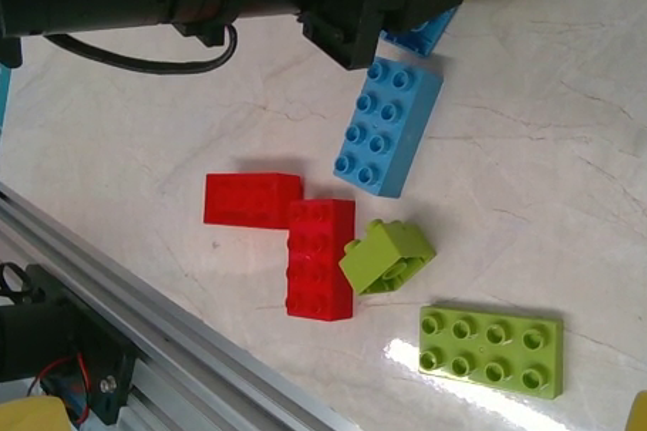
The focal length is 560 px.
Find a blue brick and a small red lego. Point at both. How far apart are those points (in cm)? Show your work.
Blue brick: at (398, 96), depth ≈ 26.7 cm
Small red lego: at (320, 295), depth ≈ 29.3 cm
Offset in the image plane ≈ 10.6 cm
Depth offset = 29.3 - 26.7 = 2.6 cm
Straight-line distance = √(offset in the image plane² + depth offset²) = √(10.6² + 2.6²) = 10.9 cm
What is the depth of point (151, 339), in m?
0.43
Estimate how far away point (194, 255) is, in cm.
39.3
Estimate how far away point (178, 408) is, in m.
0.40
